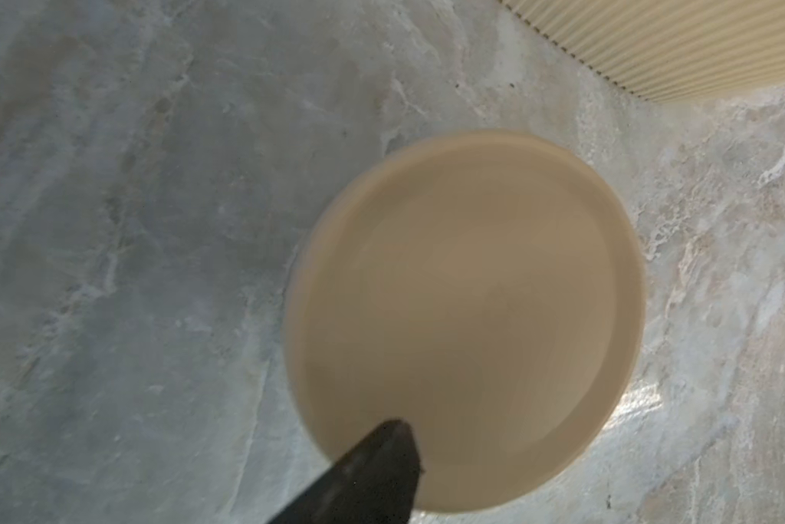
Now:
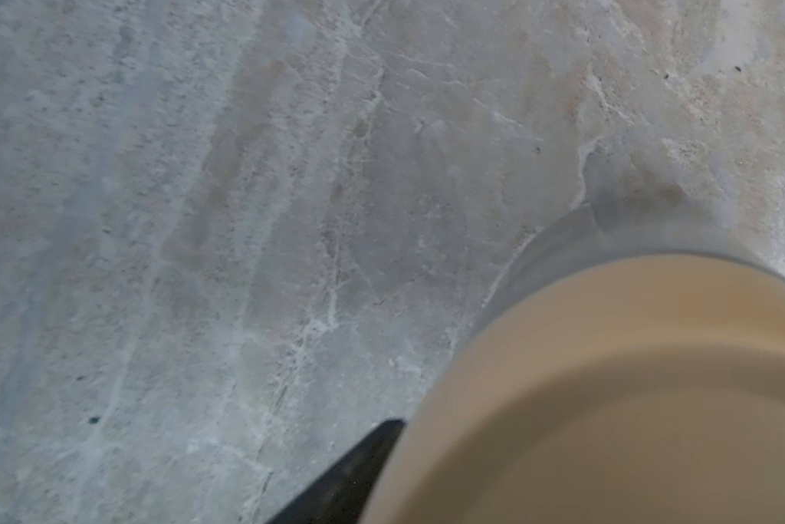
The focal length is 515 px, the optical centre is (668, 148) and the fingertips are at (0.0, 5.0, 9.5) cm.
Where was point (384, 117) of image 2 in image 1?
[190, 97]
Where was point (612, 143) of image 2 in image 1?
[411, 132]
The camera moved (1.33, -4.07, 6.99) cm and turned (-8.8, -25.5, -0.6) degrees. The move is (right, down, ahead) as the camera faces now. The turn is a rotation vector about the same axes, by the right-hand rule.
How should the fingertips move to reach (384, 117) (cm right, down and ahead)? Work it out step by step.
Match in image 1: (190, 97)
Lens distortion: small
Corrected for the turn = (190, 97) rotated by (8.8, 25.5, 0.6) degrees = (502, 33)
Disparity in x = 502 - 384 = 118 px
Pixels from centre = 502 - 668 = -166 px
Depth = (focal length * move right - pixels from centre * move ahead) / disparity = (515 * 1.33 - (-166) * 6.99) / 118 = (684.95 - (-1160.34)) / 118 = 1845.29 / 118 = 15.6 cm
Right of the camera = (x - centre x) * depth / focal length = (384 - 668) * 15.6 / 515 = -8.6 cm
Down from the camera = (y - centre y) * depth / focal length = (117 - 148) * 15.6 / 515 = -0.9 cm
From the fingertips = (right, down, depth) - fingertips = (-8.6, -0.9, 15.6) - (0.0, 5.0, 9.5) = (-8.6, -5.9, 6.1) cm
If I closed now, would that point be between the fingertips? no
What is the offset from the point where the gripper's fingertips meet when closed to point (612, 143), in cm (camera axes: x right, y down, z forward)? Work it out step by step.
Match in image 1: (411, 132)
Lens distortion: small
Corrected for the turn = (411, 132) rotated by (8.8, 25.5, 0.6) degrees = (658, 55)
Disparity in y = 55 - 143 = -88 px
Pixels from centre = 55 - 148 = -93 px
Depth = (focal length * move down - pixels from centre * move ahead) / disparity = (515 * (-4.07) - (-93) * 6.99) / (-88) = (-2096.05 - (-650.07)) / (-88) = -1445.98 / (-88) = 16.4 cm
Right of the camera = (x - centre x) * depth / focal length = (612 - 668) * 16.4 / 515 = -1.8 cm
Down from the camera = (y - centre y) * depth / focal length = (143 - 148) * 16.4 / 515 = -0.2 cm
From the fingertips = (right, down, depth) - fingertips = (-1.8, -0.2, 16.4) - (0.0, 5.0, 9.5) = (-1.8, -5.2, 6.9) cm
If I closed now, would that point be between the fingertips? no
